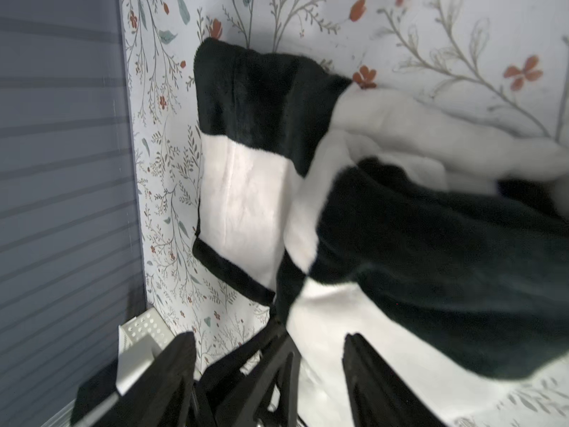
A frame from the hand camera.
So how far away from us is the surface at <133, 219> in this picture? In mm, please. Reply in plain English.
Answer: Looking through the camera, the surface at <133, 219> is about 488 mm away.
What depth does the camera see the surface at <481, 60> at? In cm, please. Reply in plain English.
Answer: The range from the camera to the surface at <481, 60> is 13.8 cm.
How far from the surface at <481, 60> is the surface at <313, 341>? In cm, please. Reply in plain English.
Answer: The segment joining the surface at <313, 341> and the surface at <481, 60> has a length of 18.8 cm.
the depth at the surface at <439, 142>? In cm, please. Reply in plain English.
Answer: In this image, the depth of the surface at <439, 142> is roughly 13.8 cm.
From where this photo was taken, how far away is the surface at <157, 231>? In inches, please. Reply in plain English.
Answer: The surface at <157, 231> has a depth from the camera of 18.3 in.
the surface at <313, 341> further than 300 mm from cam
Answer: No.
